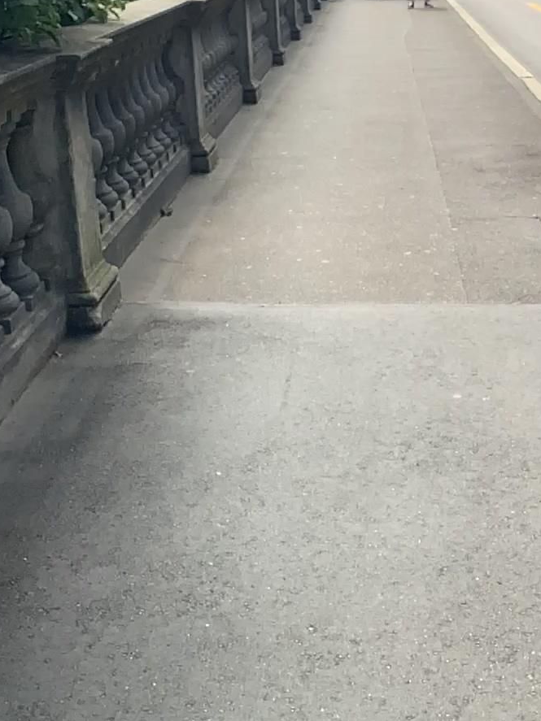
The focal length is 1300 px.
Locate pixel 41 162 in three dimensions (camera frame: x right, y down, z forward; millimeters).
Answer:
(-786, -679, 4452)

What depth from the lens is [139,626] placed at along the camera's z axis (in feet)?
9.45

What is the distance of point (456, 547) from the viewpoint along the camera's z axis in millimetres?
3179

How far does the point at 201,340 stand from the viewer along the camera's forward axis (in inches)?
183

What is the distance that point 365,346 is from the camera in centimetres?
456

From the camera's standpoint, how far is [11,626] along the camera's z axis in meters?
2.88

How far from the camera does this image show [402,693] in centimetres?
262

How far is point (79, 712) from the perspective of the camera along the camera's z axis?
259 cm

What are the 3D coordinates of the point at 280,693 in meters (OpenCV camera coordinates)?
(0.02, 0.65, 2.63)

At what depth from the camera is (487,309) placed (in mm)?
4888

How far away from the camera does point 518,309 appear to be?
4.89 metres
